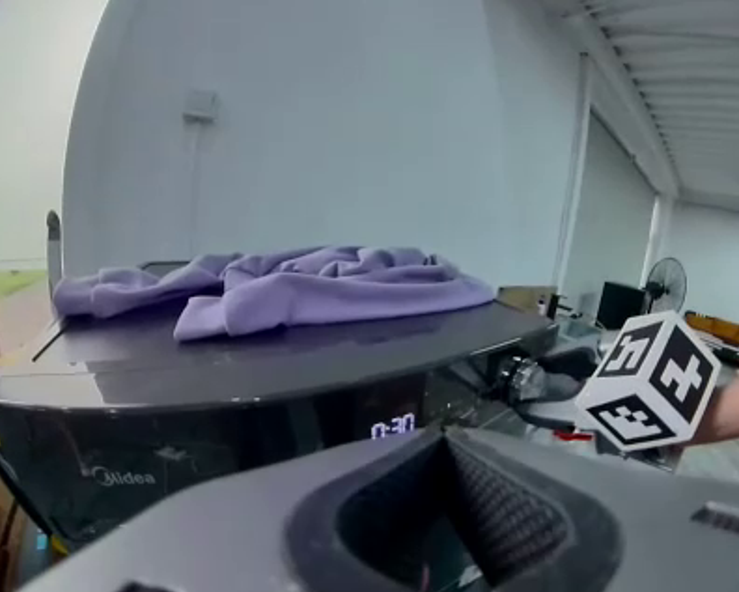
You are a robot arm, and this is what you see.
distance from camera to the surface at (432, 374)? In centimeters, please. About 22.8 centimeters.
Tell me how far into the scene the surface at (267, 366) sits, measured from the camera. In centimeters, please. About 20.8 centimeters.
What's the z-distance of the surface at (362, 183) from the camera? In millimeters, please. About 927 millimeters.
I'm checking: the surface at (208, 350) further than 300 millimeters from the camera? No.
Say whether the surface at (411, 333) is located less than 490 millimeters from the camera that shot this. Yes.
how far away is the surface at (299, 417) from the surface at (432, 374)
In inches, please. About 4.3 inches.
